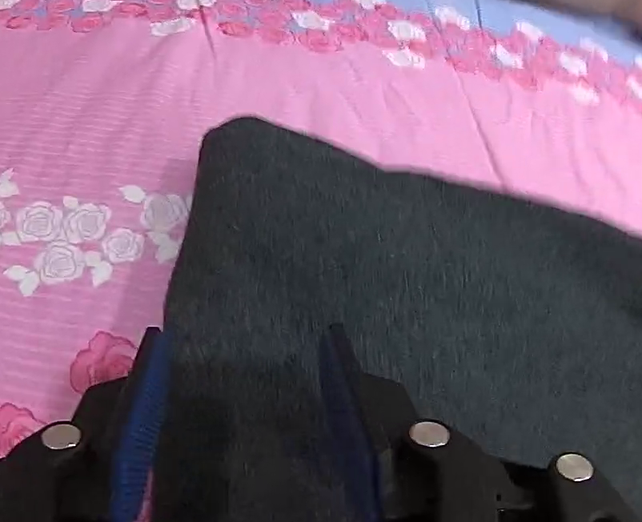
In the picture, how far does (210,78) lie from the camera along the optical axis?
0.316 metres

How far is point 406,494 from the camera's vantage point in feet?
0.244

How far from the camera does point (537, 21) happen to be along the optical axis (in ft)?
1.660

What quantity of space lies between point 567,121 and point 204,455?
0.386 meters

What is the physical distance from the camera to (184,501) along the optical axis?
0.136 metres

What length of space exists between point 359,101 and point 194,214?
173 millimetres

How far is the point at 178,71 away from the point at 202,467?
26.7cm

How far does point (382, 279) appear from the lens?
201 millimetres

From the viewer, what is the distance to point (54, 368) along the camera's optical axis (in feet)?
0.578

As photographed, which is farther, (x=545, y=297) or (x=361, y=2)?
(x=361, y=2)

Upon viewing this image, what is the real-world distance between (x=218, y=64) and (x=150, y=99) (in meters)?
0.066

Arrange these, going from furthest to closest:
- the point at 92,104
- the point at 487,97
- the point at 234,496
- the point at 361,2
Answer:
1. the point at 361,2
2. the point at 487,97
3. the point at 92,104
4. the point at 234,496

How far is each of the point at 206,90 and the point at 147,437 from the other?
0.265 metres

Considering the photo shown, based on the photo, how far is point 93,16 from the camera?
35.3 centimetres

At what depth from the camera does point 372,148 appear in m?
0.300

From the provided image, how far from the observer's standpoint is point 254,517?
0.449ft

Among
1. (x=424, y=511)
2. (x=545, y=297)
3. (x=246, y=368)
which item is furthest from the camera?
(x=545, y=297)

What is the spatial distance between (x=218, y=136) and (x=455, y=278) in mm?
132

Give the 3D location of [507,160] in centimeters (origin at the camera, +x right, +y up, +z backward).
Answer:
(13.1, 6.6, -32.3)

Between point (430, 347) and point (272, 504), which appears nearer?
point (272, 504)

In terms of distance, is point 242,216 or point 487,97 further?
point 487,97

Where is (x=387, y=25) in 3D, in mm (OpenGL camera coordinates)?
(68, 215, -422)

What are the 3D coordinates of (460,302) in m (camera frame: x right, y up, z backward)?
(0.059, -0.018, -0.203)
